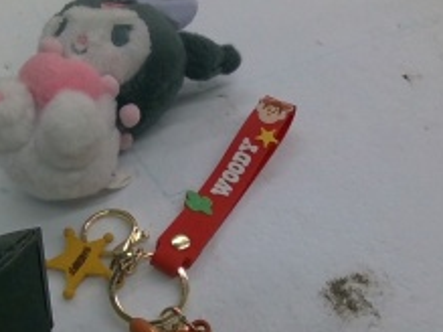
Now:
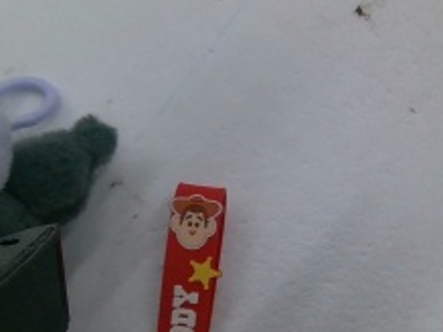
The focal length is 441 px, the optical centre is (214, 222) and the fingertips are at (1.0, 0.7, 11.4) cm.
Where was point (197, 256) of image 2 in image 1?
[266, 126]
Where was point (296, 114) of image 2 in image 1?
[350, 105]
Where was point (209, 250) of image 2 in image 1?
[275, 126]
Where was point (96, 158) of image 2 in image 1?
[224, 64]
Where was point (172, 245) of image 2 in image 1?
[252, 117]
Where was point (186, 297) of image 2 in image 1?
[249, 146]
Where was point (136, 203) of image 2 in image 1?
[231, 109]
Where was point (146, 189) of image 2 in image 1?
[240, 104]
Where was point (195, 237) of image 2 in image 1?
[269, 117]
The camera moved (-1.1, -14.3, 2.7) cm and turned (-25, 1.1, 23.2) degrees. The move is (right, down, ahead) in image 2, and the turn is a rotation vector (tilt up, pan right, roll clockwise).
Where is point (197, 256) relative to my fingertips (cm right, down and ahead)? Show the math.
In image 1: (266, 126)
Lens distortion: small
Corrected for the turn = (266, 126) rotated by (25, -1.1, -23.2) degrees = (172, -123)
Disparity in y = -123 - 256 = -379 px
Pixels from centre = -123 - 222 = -345 px
Depth = (focal length * move down - pixels from centre * move ahead) / disparity = (441 * (-14.3) - (-345) * 2.7) / (-379) = (-6306.3 - (-931.5)) / (-379) = -5374.8 / (-379) = 14.2 cm
Right of the camera = (x - centre x) * depth / focal length = (197 - 214) * 14.2 / 441 = -0.5 cm
Down from the camera = (y - centre y) * depth / focal length = (256 - 222) * 14.2 / 441 = 1.1 cm
Offset = (right, down, depth) - fingertips = (-0.5, 1.1, 14.2) - (1.0, 0.7, 11.4) = (-1.5, 0.4, 2.8) cm
Would the fingertips close on that exact spot? no
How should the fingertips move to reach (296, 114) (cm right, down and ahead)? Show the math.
In image 1: (350, 105)
Lens distortion: small
Corrected for the turn = (350, 105) rotated by (25, -1.1, -23.2) degrees = (259, -202)
Disparity in y = -202 - 114 = -316 px
Pixels from centre = -202 - 222 = -424 px
Depth = (focal length * move down - pixels from centre * move ahead) / disparity = (441 * (-14.3) - (-424) * 2.7) / (-316) = (-6306.3 - (-1144.8)) / (-316) = -5161.5 / (-316) = 16.3 cm
Right of the camera = (x - centre x) * depth / focal length = (296 - 214) * 16.3 / 441 = 3.0 cm
Down from the camera = (y - centre y) * depth / focal length = (114 - 222) * 16.3 / 441 = -4.0 cm
Offset = (right, down, depth) - fingertips = (3.0, -4.0, 16.3) - (1.0, 0.7, 11.4) = (2.0, -4.7, 4.9) cm
Would the fingertips close on that exact spot? no
